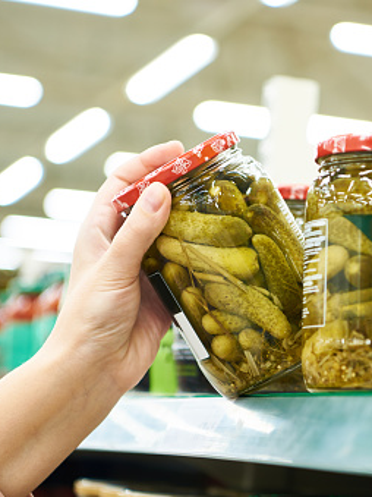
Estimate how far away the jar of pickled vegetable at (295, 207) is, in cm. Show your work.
Opposite edges: (301, 184), (301, 229)
Actual size ≈ 5.8 cm
Size in the image = 229 - 184 = 45 px
Focal length ≈ 910 px
Distance = focal length · actual size / size in the image = 910 · 5.8 / 45 = 117.3 cm
